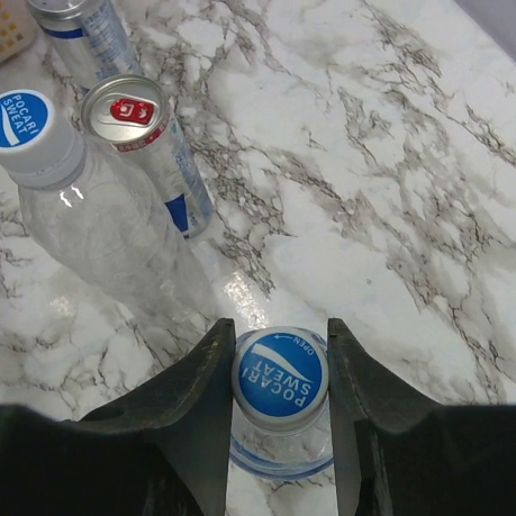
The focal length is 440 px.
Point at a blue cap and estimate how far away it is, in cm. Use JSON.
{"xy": [281, 362], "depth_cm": 12.5}
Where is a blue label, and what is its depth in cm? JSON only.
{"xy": [17, 117], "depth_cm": 16.0}
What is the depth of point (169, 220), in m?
0.247
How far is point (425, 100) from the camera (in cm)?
42.2
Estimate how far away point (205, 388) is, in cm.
9.0
